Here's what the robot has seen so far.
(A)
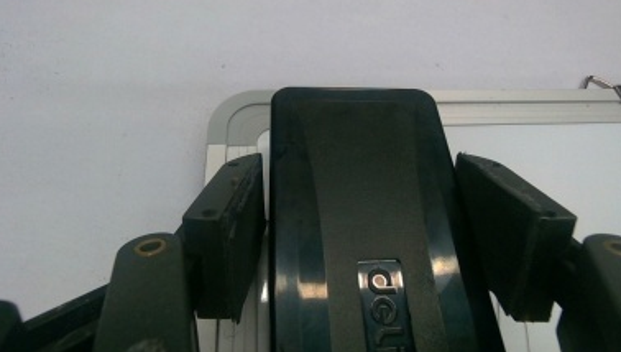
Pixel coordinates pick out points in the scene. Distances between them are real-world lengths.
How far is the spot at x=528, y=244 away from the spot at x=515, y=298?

0.5 inches

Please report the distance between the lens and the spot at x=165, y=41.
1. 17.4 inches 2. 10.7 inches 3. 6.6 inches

3. 6.6 inches

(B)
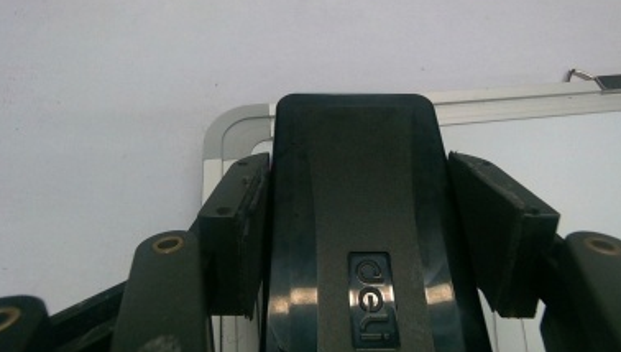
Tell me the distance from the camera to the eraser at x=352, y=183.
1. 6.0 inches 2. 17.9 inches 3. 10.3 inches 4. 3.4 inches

4. 3.4 inches

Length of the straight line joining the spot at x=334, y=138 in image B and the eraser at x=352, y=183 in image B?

0.6 inches

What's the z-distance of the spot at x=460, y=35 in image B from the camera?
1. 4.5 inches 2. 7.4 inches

2. 7.4 inches

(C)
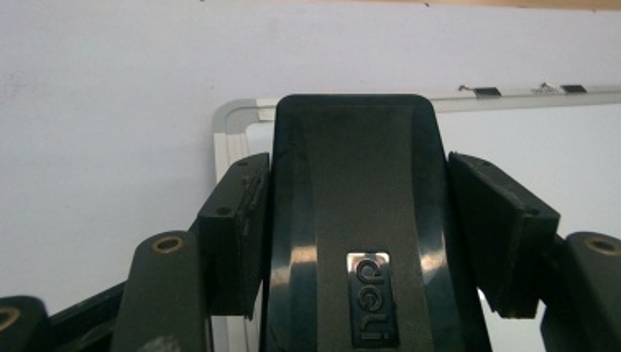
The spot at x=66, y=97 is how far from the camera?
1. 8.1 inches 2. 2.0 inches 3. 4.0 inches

1. 8.1 inches

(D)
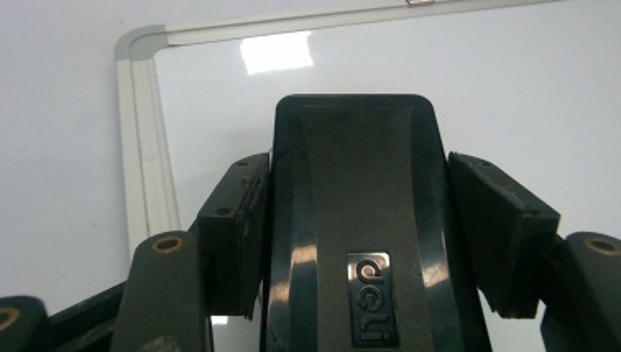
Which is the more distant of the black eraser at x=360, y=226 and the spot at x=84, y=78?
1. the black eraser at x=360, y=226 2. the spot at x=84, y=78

2. the spot at x=84, y=78

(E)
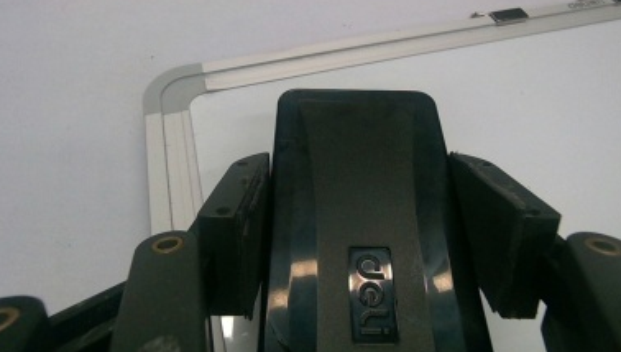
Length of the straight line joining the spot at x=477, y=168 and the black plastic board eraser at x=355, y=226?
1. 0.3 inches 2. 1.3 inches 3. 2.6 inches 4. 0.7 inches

2. 1.3 inches

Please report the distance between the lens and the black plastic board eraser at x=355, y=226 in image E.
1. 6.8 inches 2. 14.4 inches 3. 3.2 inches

3. 3.2 inches

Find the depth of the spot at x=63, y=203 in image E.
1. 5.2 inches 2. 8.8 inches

1. 5.2 inches

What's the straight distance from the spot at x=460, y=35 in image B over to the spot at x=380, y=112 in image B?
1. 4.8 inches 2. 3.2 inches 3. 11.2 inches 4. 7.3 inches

1. 4.8 inches

